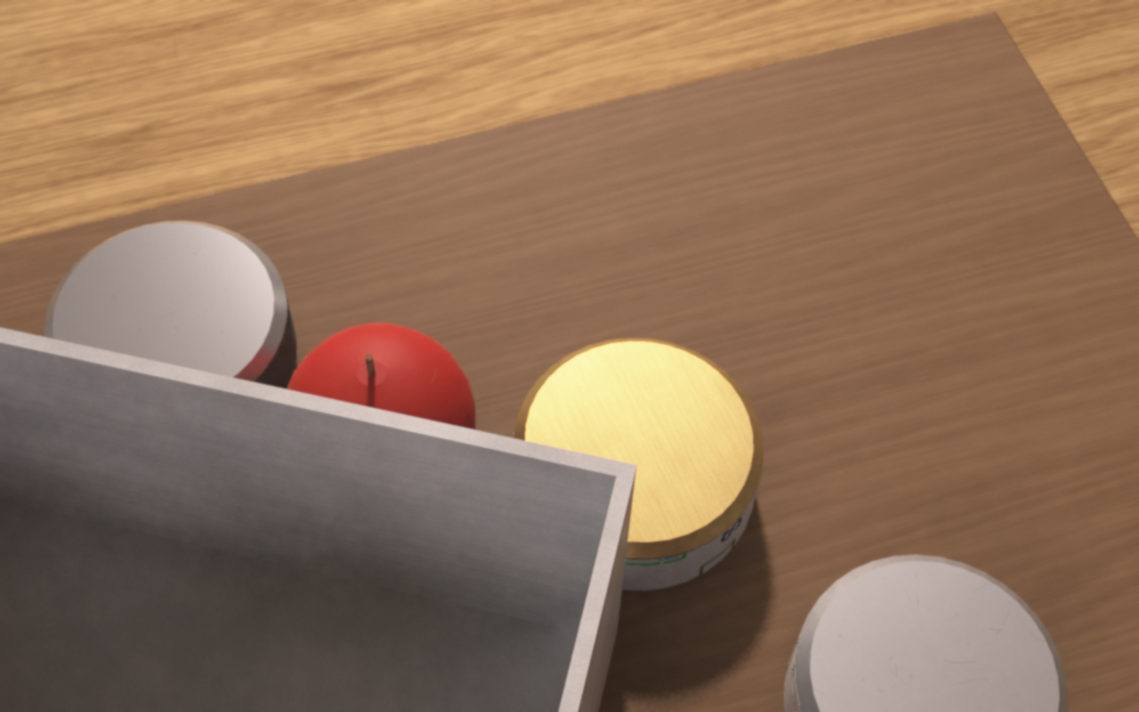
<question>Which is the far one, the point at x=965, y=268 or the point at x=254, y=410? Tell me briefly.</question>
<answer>The more distant is the point at x=965, y=268.</answer>
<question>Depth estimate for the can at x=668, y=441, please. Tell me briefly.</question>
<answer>The camera is 52.1 cm from the can at x=668, y=441.</answer>
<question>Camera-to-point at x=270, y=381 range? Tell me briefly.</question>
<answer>It's 54.7 cm away.</answer>
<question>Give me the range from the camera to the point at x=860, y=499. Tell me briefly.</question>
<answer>Roughly 55.0 cm.</answer>
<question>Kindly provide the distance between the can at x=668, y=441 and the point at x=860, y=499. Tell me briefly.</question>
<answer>Just about 7.9 cm.</answer>
